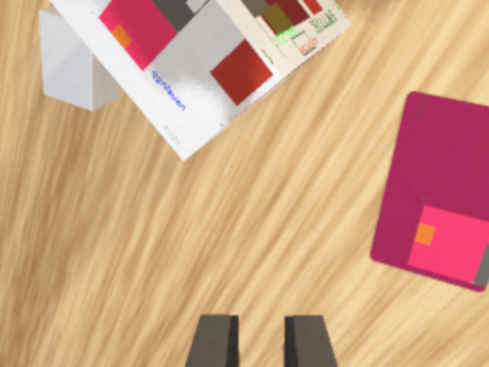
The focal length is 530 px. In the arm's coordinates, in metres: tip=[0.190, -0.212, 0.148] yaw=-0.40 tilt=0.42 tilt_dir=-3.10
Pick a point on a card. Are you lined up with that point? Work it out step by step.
Card: at (454, 187)
Where the gripper would land: (401, 97)
Gap right in the picture ≈ 0.027 m
Gap up in the picture ≈ -0.036 m
Picture right, in the arm's axes = (cos(yaw), sin(yaw)) = (cos(-0.40), sin(-0.40)) = (0.921, -0.389)
Picture up, in the arm's axes = (-sin(yaw), cos(yaw)) = (0.389, 0.921)
Move = gap right × picture right + gap up × picture up = 0.027 × (0.921, -0.389) + (-0.036) × (0.389, 0.921) = (0.011, -0.044) m
Target = tip + move = (0.190, -0.212) + (0.011, -0.044) = (0.201, -0.256) m
Distance to move = √(0.011² + (-0.044)²) = 0.045 m
Lined up (within 0.02 m)? 0.045 ≥ 0.02, so no
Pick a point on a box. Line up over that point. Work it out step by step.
Box: at (194, 4)
Where the gripper would land: (401, 97)
Gap right in the picture ≈ -0.048 m
Gap up in the picture ≈ 0.045 m
Picture right, in the arm's axes = (cos(yaw), sin(yaw)) = (cos(-0.40), sin(-0.40)) = (0.921, -0.389)
Picture up, in the arm's axes = (-sin(yaw), cos(yaw)) = (0.389, 0.921)
Move = gap right × picture right + gap up × picture up = -0.048 × (0.921, -0.389) + 0.045 × (0.389, 0.921) = (-0.027, 0.060) m
Target = tip + move = (0.190, -0.212) + (-0.027, 0.060) = (0.163, -0.152) m
Distance to move = √((-0.027)² + 0.060²) = 0.066 m
Lined up to begin with (within 0.02 m)? 0.066 ≥ 0.02, so no
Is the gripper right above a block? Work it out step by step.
Block: at (72, 65)
Where the gripper would land: (401, 97)
Gap right in the picture ≈ -0.148 m
Gap up in the picture ≈ 0.003 m
Picture right, in the arm's axes = (cos(yaw), sin(yaw)) = (cos(-0.40), sin(-0.40)) = (0.921, -0.389)
Picture up, in the arm's axes = (-sin(yaw), cos(yaw)) = (0.389, 0.921)
Move = gap right × picture right + gap up × picture up = -0.148 × (0.921, -0.389) + 0.003 × (0.389, 0.921) = (-0.135, 0.060) m
Target = tip + move = (0.190, -0.212) + (-0.135, 0.060) = (0.055, -0.152) m
Distance to move = √((-0.135)² + 0.060²) = 0.148 m
Lined up (within 0.02 m)? 0.148 ≥ 0.02, so no
